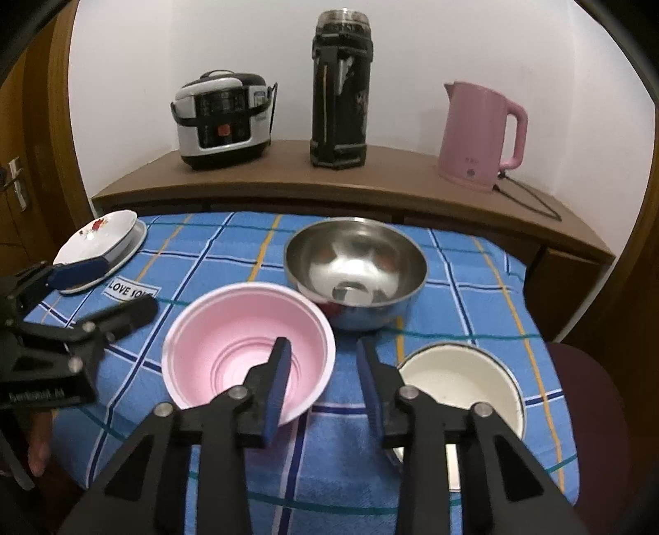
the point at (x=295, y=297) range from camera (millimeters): 184
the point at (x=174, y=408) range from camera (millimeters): 64
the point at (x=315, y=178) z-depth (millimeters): 399
